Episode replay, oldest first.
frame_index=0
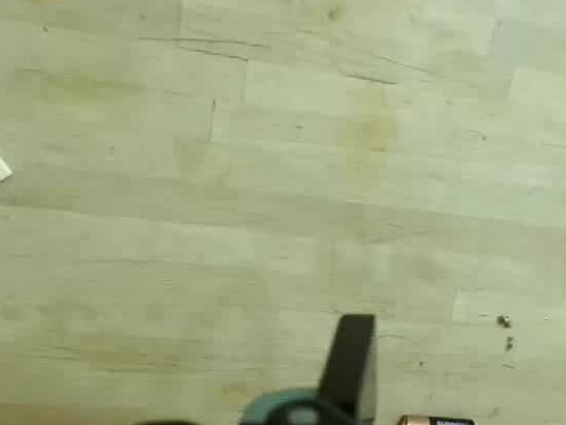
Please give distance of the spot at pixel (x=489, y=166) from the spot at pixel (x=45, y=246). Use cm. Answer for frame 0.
25.1
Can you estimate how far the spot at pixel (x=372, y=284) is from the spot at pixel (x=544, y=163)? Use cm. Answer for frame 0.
12.8
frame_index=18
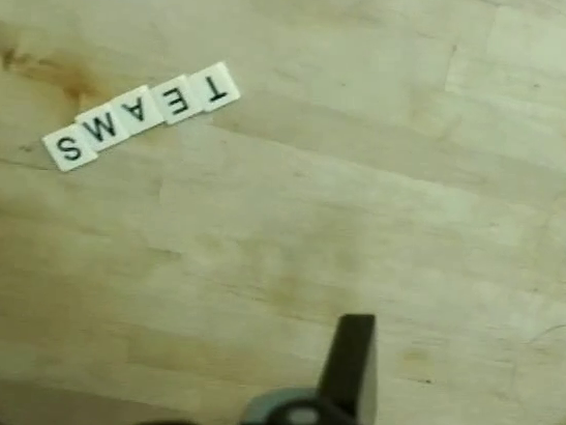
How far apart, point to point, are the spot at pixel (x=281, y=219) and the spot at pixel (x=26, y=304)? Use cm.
13.9
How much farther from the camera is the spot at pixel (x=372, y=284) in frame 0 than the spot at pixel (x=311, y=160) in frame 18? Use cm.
6.8
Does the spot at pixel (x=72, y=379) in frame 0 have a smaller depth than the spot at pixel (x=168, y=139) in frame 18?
no
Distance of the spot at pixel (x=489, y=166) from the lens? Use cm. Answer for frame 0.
44.4
